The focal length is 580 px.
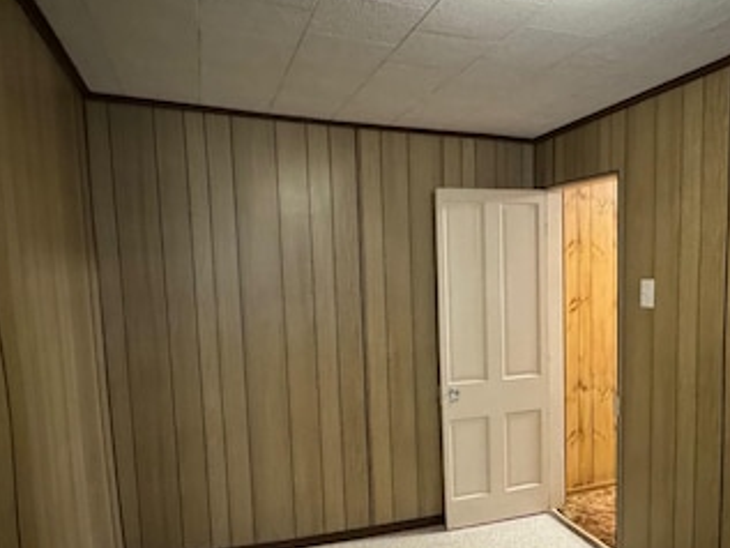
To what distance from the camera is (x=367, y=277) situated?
3.49m

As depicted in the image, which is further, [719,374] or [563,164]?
[563,164]

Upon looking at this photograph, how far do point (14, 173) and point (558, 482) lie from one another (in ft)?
10.7

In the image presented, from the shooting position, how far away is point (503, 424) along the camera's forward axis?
3510 millimetres

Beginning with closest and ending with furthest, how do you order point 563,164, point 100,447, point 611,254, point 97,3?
point 97,3, point 100,447, point 563,164, point 611,254

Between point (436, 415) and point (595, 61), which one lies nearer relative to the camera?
point (595, 61)

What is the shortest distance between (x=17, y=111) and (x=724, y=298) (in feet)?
8.43

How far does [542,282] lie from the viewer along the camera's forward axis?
11.7 feet

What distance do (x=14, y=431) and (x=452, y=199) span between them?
2.47m

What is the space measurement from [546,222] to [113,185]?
7.86 ft

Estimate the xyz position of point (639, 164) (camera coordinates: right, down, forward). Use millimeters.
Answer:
(1364, -533, 2739)

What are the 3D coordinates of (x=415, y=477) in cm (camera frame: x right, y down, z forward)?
(34, 128, 352)

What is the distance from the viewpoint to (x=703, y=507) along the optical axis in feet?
7.49

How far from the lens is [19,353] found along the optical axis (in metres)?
1.74

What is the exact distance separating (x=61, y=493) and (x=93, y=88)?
1931 millimetres

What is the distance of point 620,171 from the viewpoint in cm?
287

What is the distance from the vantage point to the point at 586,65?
2.38 m

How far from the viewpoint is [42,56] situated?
7.71 feet

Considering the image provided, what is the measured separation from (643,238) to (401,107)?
1.39 m

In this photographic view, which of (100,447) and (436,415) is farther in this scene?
(436,415)

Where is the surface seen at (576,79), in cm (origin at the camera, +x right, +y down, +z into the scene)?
(96, -85, 255)

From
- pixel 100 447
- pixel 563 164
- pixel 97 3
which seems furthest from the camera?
pixel 563 164

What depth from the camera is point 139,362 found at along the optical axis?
10.6 ft
